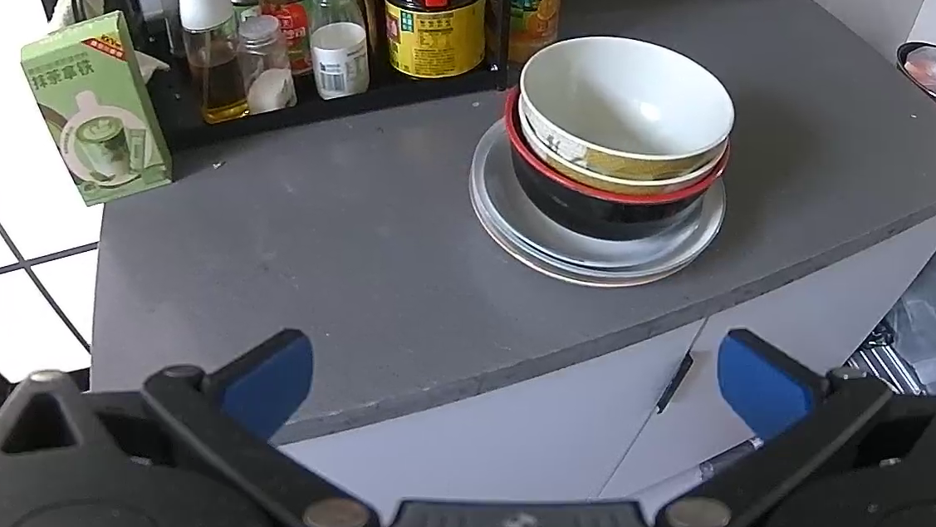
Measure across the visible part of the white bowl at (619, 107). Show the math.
Actual size ≈ 15.4 cm
Edges: (521, 92), (732, 124)
Size in the image = sqrt((732 - 521)^2 + (124 - 92)^2) = 213 px
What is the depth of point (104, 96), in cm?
42.0
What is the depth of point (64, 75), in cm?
38.9
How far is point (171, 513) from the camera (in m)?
0.05
